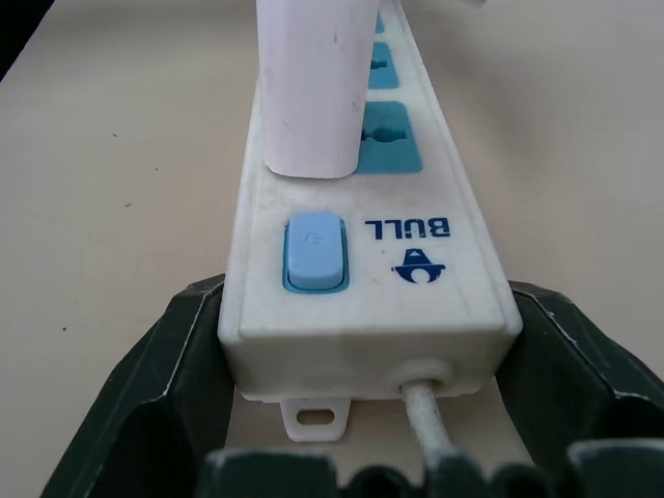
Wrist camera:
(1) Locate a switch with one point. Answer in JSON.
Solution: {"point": [314, 253]}
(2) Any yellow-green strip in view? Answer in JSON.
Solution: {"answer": false}
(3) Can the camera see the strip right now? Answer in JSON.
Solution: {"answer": true}
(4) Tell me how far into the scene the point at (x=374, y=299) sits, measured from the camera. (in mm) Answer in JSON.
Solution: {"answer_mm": 75}
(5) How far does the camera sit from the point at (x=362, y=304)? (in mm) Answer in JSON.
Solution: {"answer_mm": 74}
